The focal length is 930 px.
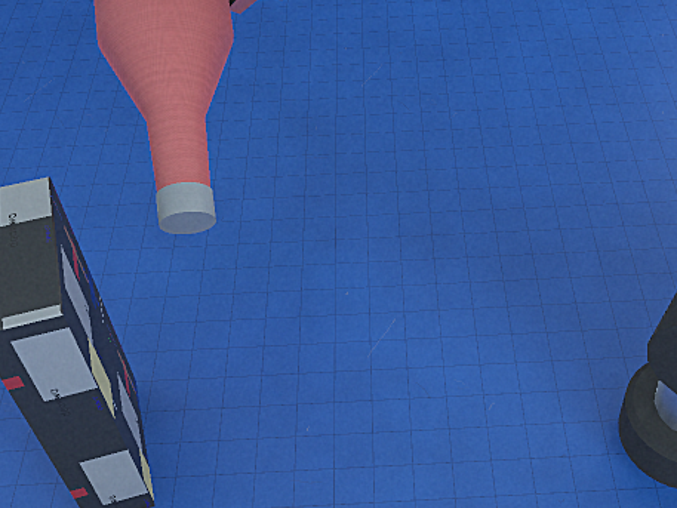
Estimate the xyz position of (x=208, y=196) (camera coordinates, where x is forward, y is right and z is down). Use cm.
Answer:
(50.3, -6.9, -3.1)

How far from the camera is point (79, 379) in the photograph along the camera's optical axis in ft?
1.462

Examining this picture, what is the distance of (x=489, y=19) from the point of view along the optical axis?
0.851 meters

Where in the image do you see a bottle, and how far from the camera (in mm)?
(166,42), 511 mm

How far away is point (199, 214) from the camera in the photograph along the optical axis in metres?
0.496

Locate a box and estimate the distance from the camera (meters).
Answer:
(58, 348), 0.427 meters

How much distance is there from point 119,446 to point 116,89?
41.0 centimetres

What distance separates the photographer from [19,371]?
0.431 metres

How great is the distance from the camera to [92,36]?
34.32 inches

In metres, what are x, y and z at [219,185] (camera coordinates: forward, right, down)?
(0.724, -0.090, -0.052)

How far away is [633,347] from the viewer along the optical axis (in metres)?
0.591

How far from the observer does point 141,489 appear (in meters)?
0.526

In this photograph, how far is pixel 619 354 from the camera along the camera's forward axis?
1.929 ft
